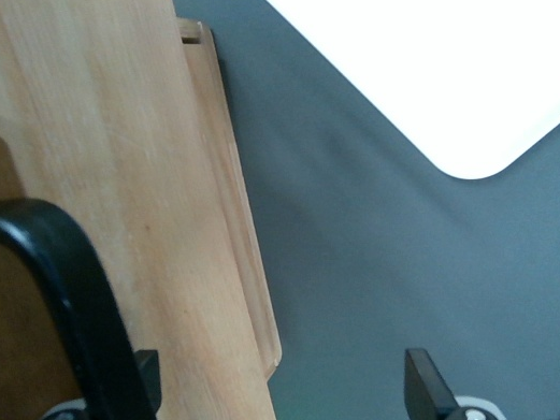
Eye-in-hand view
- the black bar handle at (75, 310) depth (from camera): 9.4 centimetres
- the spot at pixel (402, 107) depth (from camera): 30.7 centimetres
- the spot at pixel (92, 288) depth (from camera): 10.0 centimetres
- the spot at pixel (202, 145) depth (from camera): 22.6 centimetres
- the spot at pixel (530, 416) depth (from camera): 34.6 centimetres
